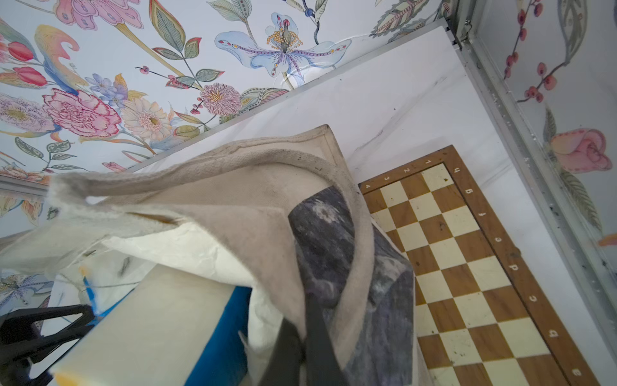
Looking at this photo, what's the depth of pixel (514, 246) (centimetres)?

Pixel (514, 246) sits about 21.1 centimetres away.

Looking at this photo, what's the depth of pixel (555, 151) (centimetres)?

Pixel (555, 151) sits about 26.6 centimetres away.

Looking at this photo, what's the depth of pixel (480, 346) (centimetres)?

Pixel (480, 346) sits about 20.4 centimetres away.

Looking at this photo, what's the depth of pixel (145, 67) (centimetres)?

Pixel (145, 67) sits about 39.9 centimetres away.

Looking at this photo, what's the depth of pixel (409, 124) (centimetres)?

Pixel (409, 124) sits about 32.0 centimetres away.

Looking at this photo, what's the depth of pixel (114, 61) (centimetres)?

Pixel (114, 61) sits about 38.3 centimetres away.

